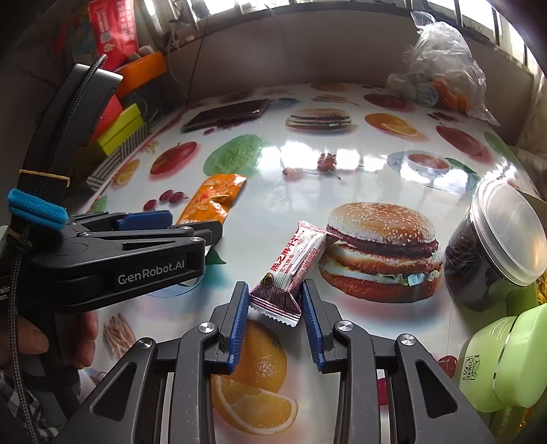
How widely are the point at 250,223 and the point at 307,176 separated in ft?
0.24

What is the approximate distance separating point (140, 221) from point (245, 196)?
9.8 centimetres

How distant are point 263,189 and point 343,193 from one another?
7.3cm

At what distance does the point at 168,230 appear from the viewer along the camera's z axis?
0.11 m

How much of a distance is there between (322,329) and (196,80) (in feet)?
2.12

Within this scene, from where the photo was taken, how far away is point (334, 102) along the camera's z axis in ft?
0.98

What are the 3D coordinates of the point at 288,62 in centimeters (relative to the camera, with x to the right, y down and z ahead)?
(3.9, -41.8, 39.3)

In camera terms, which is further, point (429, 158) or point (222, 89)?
point (222, 89)

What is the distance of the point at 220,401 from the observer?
0.10 metres

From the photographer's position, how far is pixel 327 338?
0.226ft

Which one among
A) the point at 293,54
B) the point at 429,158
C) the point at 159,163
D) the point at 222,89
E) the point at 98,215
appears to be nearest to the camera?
the point at 98,215

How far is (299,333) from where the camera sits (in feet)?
0.37

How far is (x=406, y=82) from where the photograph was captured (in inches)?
10.30

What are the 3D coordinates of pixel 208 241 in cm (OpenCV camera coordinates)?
(-4.5, 0.6, 14.5)

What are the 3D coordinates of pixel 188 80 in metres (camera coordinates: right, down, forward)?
(-0.241, -0.440, 0.455)

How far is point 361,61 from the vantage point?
33.5 centimetres

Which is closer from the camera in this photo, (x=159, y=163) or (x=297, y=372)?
(x=297, y=372)

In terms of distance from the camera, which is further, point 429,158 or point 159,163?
point 159,163

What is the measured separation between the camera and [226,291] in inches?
5.50

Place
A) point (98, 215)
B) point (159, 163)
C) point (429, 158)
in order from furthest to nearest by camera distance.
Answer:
point (159, 163) → point (429, 158) → point (98, 215)

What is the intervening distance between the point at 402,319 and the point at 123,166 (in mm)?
496

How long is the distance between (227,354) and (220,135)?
304 millimetres

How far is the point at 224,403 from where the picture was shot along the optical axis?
9.4 cm
